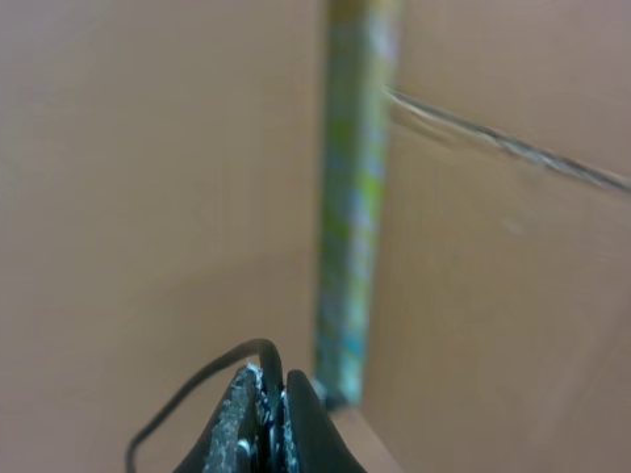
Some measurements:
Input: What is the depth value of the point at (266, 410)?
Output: Its depth is about 7.4 centimeters.
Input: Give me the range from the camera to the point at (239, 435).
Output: Somewhere near 6.4 centimeters.
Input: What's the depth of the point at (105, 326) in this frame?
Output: That's 35.1 centimeters.
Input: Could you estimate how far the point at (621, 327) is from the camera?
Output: 26.2 centimeters.
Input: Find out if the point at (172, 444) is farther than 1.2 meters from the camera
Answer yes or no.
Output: No
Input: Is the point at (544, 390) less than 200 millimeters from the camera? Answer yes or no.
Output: No
